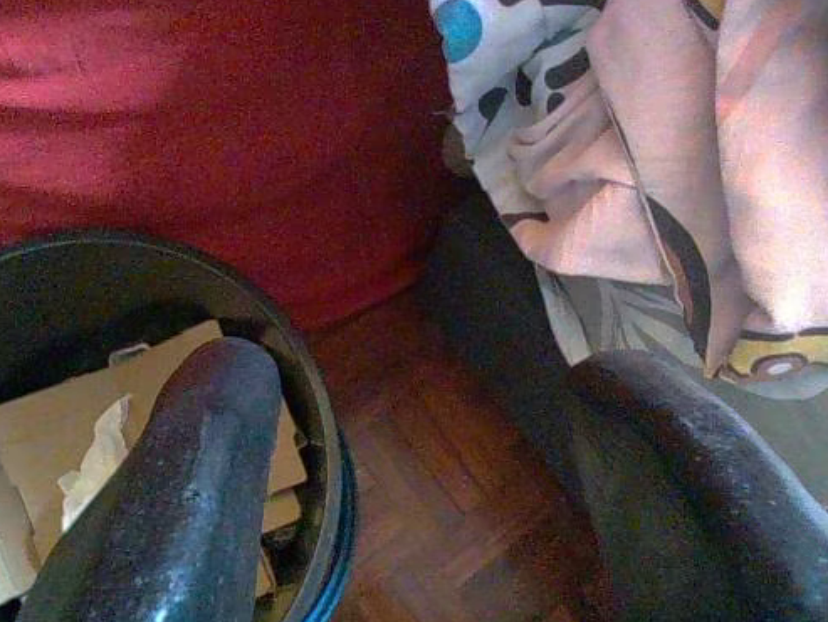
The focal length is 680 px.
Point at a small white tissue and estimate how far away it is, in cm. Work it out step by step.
Position in the image: (108, 451)
Endpoints: (62, 513), (129, 410)
Apparent size = sqrt((129 - 62)^2 + (513 - 410)^2) = 123 px
True size: about 9.1 cm
Distance = focal length * true size / apparent size = 680 * 9.1 / 123 = 50.3 cm
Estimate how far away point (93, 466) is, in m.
0.533
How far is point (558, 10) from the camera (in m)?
0.298
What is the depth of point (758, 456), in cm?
6.9
